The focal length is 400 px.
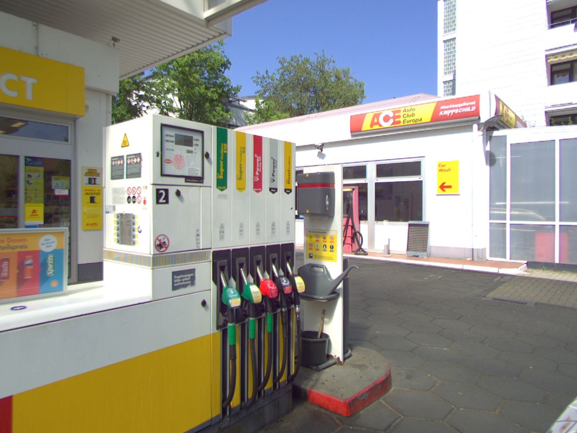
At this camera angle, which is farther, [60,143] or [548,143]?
[548,143]

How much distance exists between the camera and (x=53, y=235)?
1.89 metres

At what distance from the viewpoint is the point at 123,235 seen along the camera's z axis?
222 cm

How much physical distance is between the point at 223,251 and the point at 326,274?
5.79 metres

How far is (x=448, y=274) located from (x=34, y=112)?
8842 millimetres

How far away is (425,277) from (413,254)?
9.61ft

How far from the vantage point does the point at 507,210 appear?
36.6 ft

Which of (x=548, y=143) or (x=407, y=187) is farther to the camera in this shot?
(x=407, y=187)

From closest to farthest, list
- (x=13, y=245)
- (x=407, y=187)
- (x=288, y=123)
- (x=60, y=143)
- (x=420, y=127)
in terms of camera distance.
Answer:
(x=13, y=245), (x=60, y=143), (x=420, y=127), (x=288, y=123), (x=407, y=187)

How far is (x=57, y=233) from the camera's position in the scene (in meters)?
1.90

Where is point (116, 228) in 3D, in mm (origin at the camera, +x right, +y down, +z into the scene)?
(-998, 68, 2262)

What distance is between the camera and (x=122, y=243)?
2.24 metres

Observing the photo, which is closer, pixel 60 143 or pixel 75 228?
pixel 75 228

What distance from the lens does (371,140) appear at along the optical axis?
1301 cm

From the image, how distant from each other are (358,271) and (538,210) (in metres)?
5.08

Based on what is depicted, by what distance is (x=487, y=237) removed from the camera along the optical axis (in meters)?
11.4

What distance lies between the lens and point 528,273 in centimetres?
959

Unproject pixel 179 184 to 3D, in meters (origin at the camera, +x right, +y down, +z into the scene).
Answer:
(-0.61, -0.17, 2.21)

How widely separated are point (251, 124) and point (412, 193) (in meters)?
8.09

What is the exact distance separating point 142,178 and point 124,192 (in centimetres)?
19

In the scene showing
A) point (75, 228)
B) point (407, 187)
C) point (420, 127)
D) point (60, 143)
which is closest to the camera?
point (75, 228)

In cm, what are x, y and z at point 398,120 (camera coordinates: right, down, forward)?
(324, -273, 1211)

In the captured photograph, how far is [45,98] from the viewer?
6115mm
